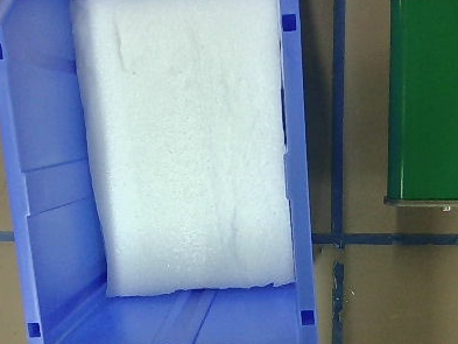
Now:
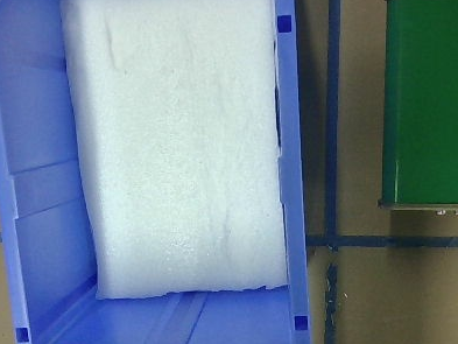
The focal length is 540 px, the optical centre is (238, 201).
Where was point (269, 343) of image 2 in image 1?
[276, 338]
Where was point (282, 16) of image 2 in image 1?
[287, 15]
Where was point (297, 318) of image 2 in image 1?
[304, 313]
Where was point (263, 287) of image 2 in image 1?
[271, 284]
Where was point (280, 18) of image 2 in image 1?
[284, 17]
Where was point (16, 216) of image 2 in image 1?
[28, 213]
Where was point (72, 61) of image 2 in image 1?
[82, 62]
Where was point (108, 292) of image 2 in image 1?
[118, 289]
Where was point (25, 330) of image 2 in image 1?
[36, 325]
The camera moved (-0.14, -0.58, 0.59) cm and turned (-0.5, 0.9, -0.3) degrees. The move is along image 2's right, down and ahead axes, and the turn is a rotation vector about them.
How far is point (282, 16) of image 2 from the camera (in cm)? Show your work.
In image 1: (287, 15)
Lens distortion: small
With the camera's turn undone = (287, 15) rotated by (0.5, -0.9, 0.3) degrees = (280, 10)
Disparity in y = 10 - 16 = -6 px, too small to triangulate
Estimated depth ≈ 32.4 cm
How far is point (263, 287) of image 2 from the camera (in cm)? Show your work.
In image 1: (271, 284)
Lens distortion: small
With the camera's turn undone = (271, 284) rotated by (0.5, -0.9, 0.3) degrees = (262, 279)
Disparity in y = 279 - 287 = -8 px, too small to triangulate
Estimated depth ≈ 46.2 cm
